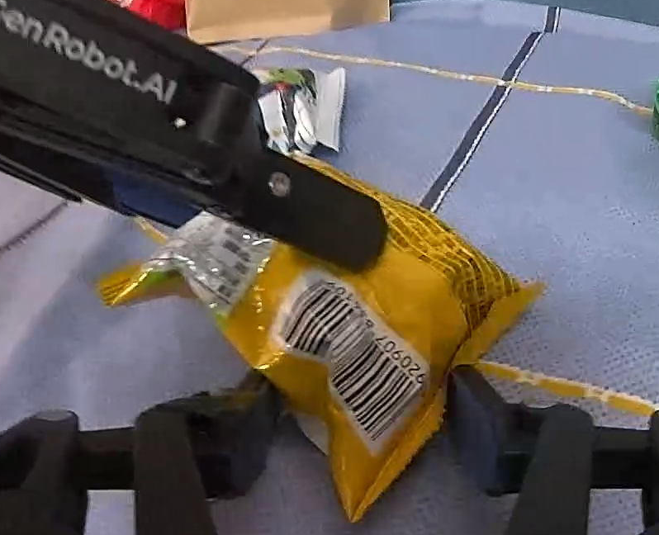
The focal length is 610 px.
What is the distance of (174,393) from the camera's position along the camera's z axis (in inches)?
6.90

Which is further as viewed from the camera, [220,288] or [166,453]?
[220,288]

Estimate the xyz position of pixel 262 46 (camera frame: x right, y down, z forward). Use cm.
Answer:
(-4.3, -13.8, 36.9)

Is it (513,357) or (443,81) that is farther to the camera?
(443,81)

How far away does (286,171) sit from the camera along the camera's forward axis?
115 mm

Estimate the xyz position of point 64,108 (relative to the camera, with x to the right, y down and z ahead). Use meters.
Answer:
(-0.039, -0.023, 0.083)

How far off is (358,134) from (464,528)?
183 mm

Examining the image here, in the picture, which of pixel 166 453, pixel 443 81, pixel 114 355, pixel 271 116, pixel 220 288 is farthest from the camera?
pixel 443 81

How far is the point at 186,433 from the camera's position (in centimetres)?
8.6

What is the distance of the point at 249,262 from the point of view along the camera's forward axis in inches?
5.75

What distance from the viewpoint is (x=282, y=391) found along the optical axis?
0.445 feet

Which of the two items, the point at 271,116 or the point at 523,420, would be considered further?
the point at 271,116

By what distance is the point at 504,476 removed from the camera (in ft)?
0.30

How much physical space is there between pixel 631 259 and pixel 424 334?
0.301 feet

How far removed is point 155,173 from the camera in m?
0.10

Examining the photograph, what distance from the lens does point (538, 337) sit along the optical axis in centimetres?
17.1

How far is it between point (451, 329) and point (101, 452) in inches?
3.42

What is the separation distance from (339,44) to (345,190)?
24.9cm

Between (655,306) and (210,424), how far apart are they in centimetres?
13.9

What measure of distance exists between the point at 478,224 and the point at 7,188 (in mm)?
239

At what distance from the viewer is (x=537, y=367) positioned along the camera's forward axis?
164 mm

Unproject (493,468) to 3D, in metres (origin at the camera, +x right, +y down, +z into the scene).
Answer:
(0.025, 0.032, 0.092)

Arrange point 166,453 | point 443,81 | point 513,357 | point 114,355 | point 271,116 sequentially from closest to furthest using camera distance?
point 166,453, point 513,357, point 114,355, point 271,116, point 443,81
